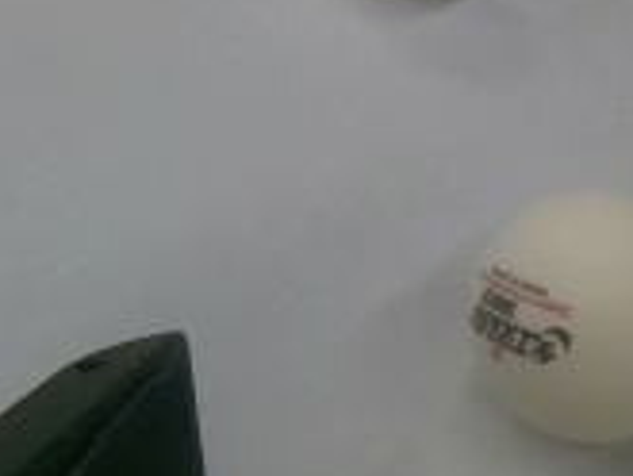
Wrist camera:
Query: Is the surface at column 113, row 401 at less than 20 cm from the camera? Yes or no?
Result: yes
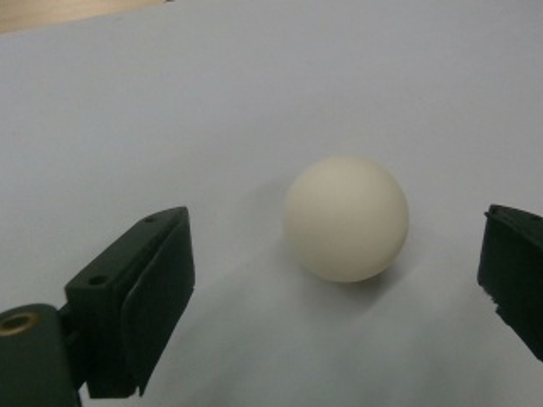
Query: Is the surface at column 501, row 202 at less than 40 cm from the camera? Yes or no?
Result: yes
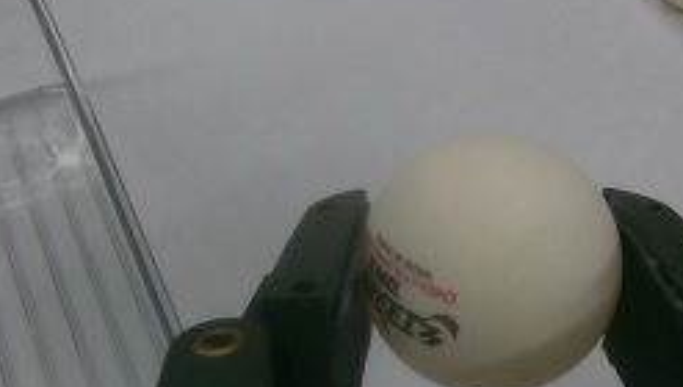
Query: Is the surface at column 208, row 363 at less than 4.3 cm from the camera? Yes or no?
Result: no
